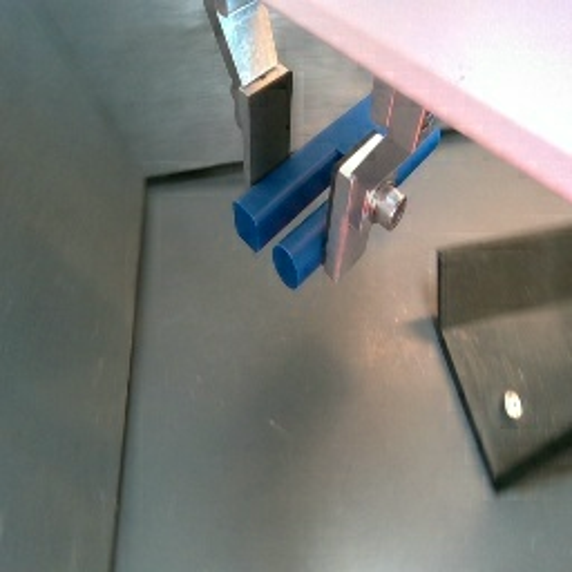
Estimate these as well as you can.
Find the depth of point x=363, y=229. Tell me briefly.
Answer:
The z-distance from the camera to point x=363, y=229 is 13.0 cm.
what depth is the floor at x=206, y=358 at
Use a full sentence.
Answer:
Along the camera's viewing axis, the floor at x=206, y=358 is 23.3 cm out.
What's the straight distance from point x=126, y=528 over to the floor at x=206, y=358? Use a full sentence.
Answer:
Going straight from point x=126, y=528 to the floor at x=206, y=358 covers 8.5 cm.
Estimate the distance from the camera to point x=251, y=83. Tell me briefly.
Answer:
Point x=251, y=83 has a depth from the camera of 13.5 cm.
Which one is closer up, point x=537, y=199 or point x=124, y=539? Use a full sentence.
Answer:
Comparing point x=537, y=199 with point x=124, y=539, the nearer to the camera is point x=124, y=539.
Estimate the distance that separates point x=284, y=298 and point x=363, y=229. Use a full sentence.
Answer:
The direct distance between point x=284, y=298 and point x=363, y=229 works out to 12.7 cm.
So how far away from us is point x=150, y=115 in this picture? Use a full sentence.
Answer:
From the viewpoint of this photo, point x=150, y=115 is 29.2 cm away.
